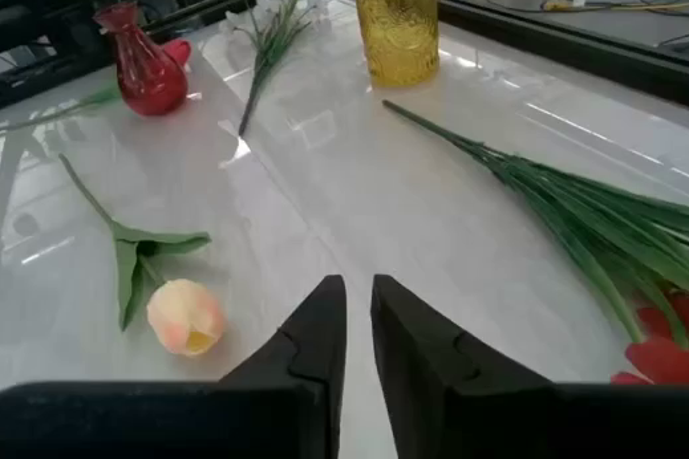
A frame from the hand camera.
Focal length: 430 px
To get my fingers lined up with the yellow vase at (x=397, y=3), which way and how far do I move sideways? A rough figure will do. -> 2 inches to the right.
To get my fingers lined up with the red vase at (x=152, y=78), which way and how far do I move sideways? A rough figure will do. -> 7 inches to the left.
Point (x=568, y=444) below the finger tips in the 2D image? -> Yes.
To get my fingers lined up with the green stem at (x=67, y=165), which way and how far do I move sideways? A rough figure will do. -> 10 inches to the left.
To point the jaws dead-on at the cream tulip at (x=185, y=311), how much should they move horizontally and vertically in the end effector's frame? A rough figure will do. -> 3 inches to the left, then 2 inches down.
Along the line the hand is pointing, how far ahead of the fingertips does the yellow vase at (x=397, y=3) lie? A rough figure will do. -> ~10 inches.
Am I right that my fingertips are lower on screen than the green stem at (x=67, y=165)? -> Yes.
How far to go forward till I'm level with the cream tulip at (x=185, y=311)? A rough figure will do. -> ~3 inches.
